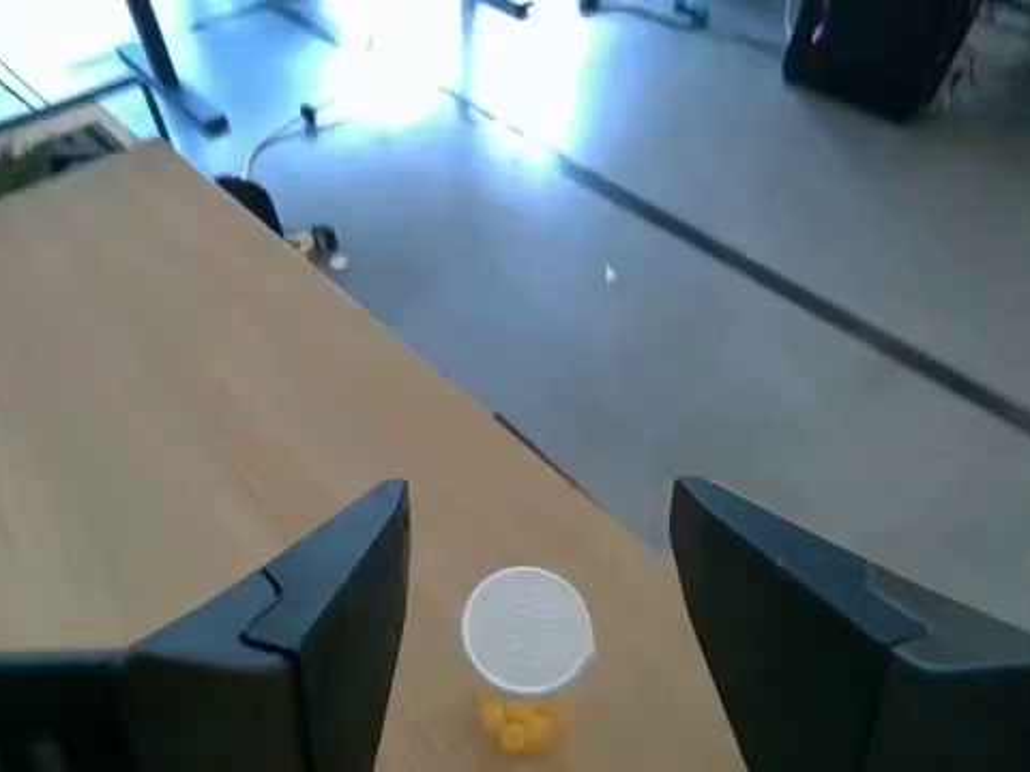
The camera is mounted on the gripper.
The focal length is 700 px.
Does a 1 centimeter opening suffice to grasp the white cap across its width?

No

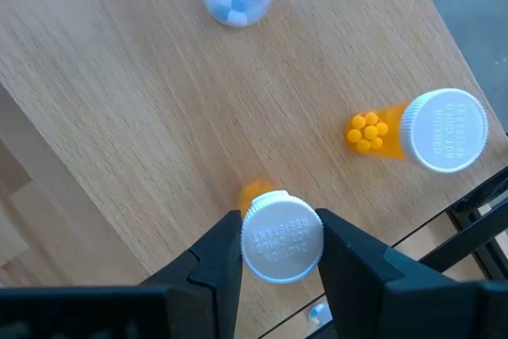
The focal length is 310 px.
Does a 1 centimeter opening suffice to grasp the orange-filled bottle at <427, 131> across its width?

No

